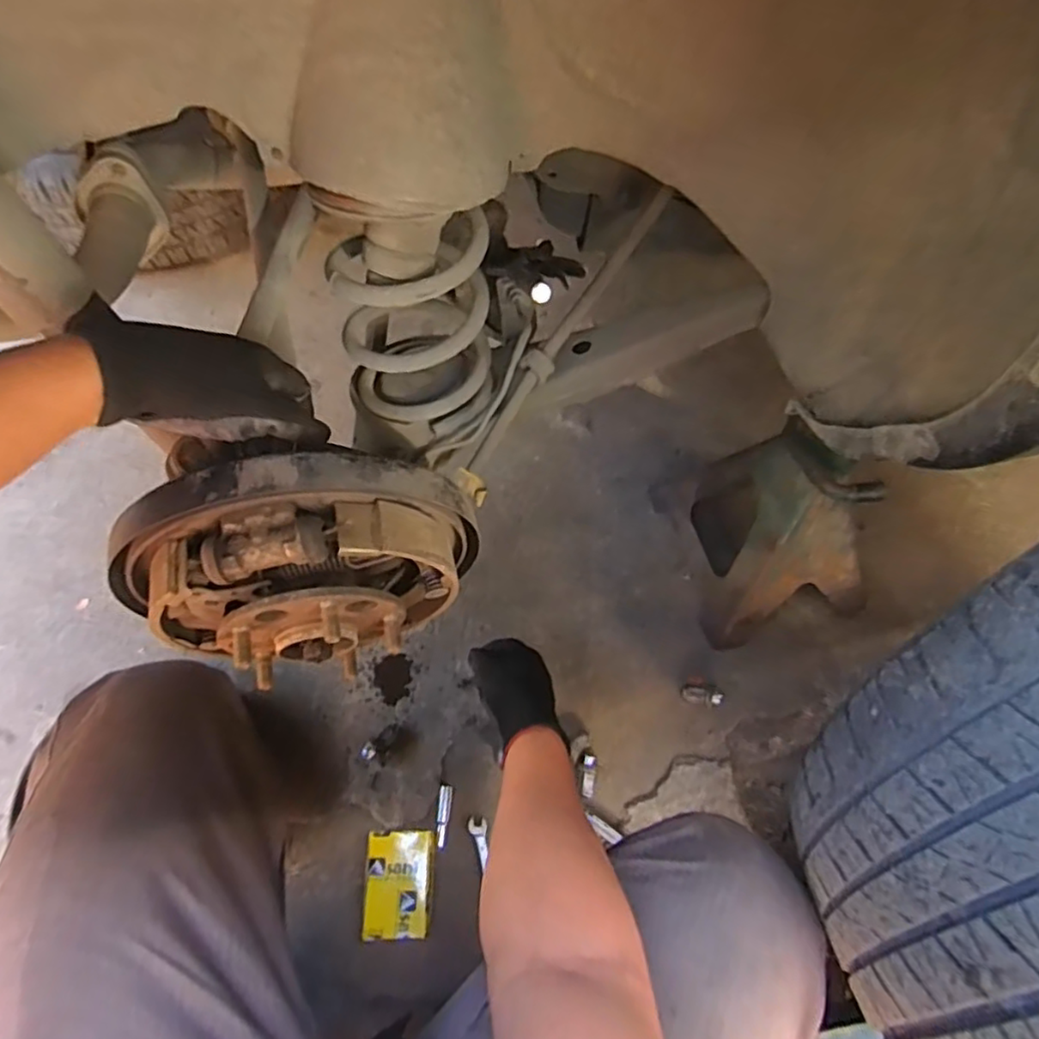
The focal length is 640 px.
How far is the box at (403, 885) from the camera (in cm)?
69.5
